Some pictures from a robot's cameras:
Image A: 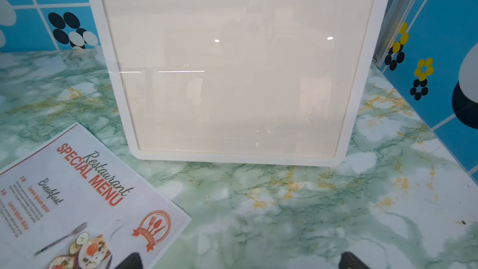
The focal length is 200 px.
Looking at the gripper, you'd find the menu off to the left in this shot.
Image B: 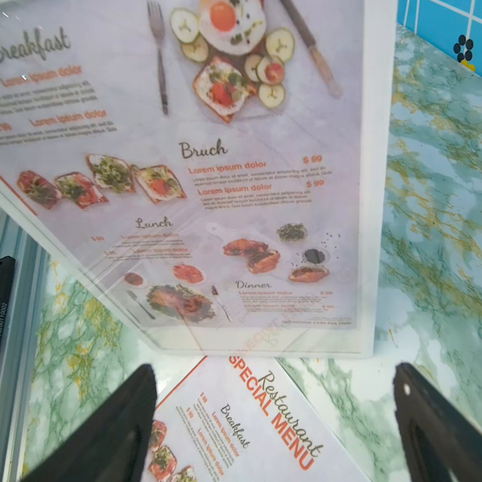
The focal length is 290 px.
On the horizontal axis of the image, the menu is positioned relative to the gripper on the left.
